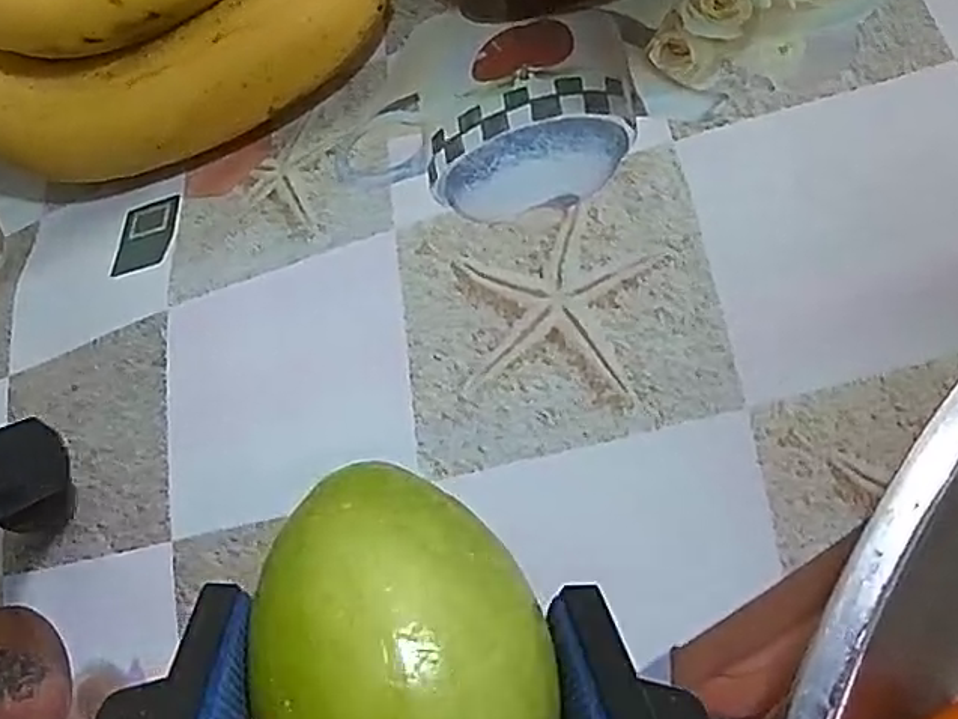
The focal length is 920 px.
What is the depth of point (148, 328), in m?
0.236
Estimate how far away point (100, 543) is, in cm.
22.1
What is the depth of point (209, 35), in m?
0.224
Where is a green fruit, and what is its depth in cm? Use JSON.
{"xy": [399, 673], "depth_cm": 9.5}
